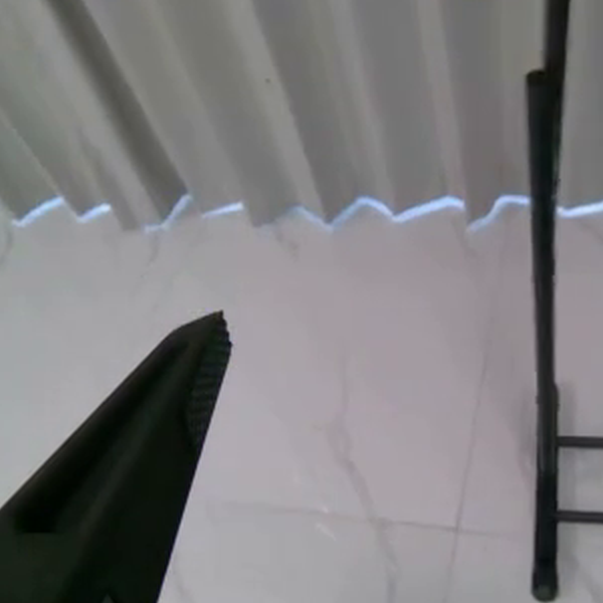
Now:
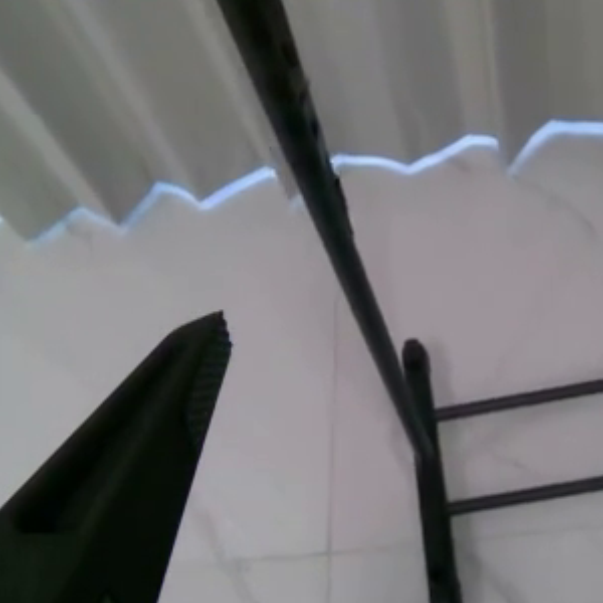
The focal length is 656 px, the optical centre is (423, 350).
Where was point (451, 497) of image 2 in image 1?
[561, 507]
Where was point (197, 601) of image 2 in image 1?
[349, 542]
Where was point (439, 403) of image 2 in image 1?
[562, 432]
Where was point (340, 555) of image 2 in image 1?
[466, 532]
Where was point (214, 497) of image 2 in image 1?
[371, 466]
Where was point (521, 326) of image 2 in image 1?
out of view
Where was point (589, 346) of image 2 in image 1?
out of view
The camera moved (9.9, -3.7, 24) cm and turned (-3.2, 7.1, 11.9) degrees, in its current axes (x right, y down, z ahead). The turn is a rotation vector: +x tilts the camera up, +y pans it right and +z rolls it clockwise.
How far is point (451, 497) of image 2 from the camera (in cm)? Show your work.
Same point in image 1: (561, 507)
Lens distortion: small
Corrected for the turn = (561, 507) rotated by (3.2, -7.1, -11.9) degrees = (502, 444)
Parallax in y = 444 - 497 = -53 px
Pixels from centre = 444 - 350 = 94 px
Depth = (focal length · move down - pixels from centre · move ahead) / parallax = (656 · (-3.7) - 94 · 24) / (-53) = (-2427.2 - 2256) / (-53) = -4683.2 / (-53) = 88.4 cm
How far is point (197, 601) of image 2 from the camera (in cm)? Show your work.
Same point in image 1: (349, 542)
Lens distortion: small
Corrected for the turn = (349, 542) rotated by (3.2, -7.1, -11.9) degrees = (305, 526)
Parallax in x = 305 - 197 = 108 px
Pixels from centre = 305 - 423 = -118 px
Depth = (focal length · move right - pixels from centre · move ahead) / parallax = (656 · 9.9 - (-118) · 24) / 108 = (6494.4 - (-2832)) / 108 = 9326.4 / 108 = 86.4 cm
